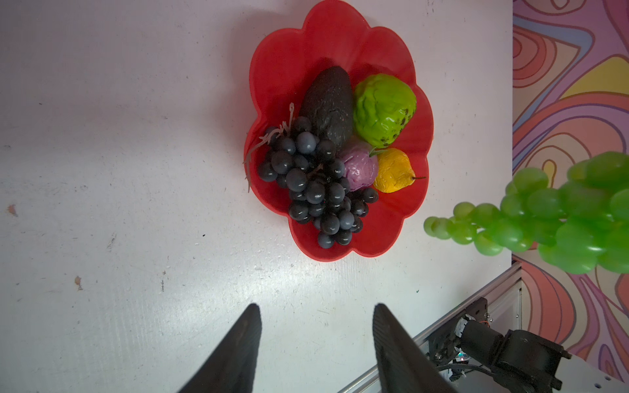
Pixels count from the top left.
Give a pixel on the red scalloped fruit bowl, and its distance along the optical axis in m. <327, 44>, 0.237 m
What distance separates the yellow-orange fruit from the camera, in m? 0.264 m
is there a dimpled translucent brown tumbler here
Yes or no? no
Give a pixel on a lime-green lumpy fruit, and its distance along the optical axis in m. <384, 109>, 0.234 m
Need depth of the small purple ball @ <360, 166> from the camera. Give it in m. 0.239 m
